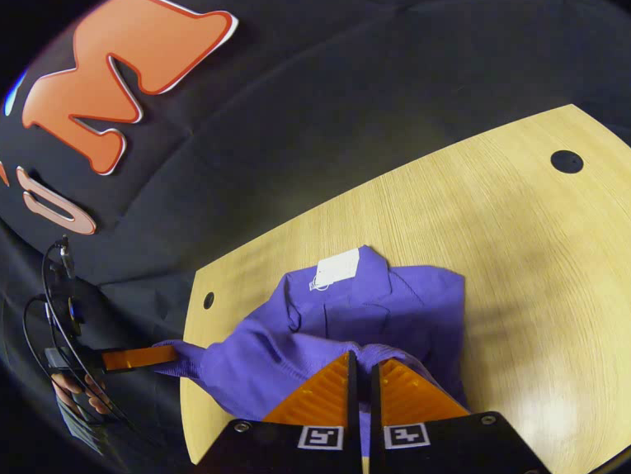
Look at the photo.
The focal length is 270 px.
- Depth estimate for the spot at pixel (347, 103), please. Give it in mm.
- 309 mm
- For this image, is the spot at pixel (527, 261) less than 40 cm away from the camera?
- yes
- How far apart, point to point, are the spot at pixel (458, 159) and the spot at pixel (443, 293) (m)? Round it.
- 0.26 m
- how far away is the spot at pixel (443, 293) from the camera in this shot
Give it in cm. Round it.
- 28 cm
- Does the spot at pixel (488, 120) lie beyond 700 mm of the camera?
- no
